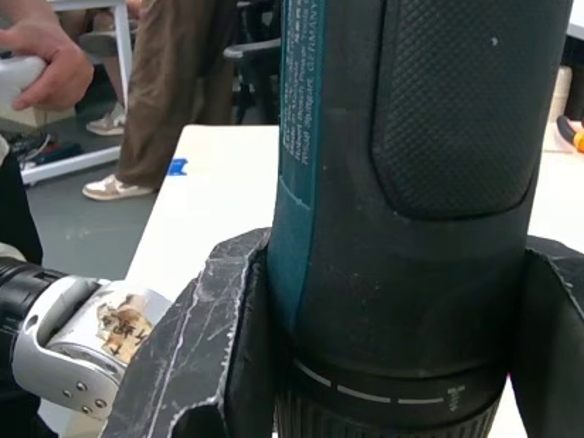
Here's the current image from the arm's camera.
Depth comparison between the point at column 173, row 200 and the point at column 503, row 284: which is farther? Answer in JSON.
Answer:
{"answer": "point at column 173, row 200"}
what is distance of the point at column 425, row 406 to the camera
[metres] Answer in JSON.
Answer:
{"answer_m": 0.076}
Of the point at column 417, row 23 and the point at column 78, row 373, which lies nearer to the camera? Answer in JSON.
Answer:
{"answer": "point at column 417, row 23"}
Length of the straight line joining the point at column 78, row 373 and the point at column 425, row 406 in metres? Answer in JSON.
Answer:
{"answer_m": 0.228}
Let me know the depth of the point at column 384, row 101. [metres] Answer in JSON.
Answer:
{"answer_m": 0.060}
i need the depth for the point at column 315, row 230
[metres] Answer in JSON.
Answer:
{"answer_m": 0.069}
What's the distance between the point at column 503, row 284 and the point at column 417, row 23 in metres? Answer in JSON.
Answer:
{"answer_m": 0.037}
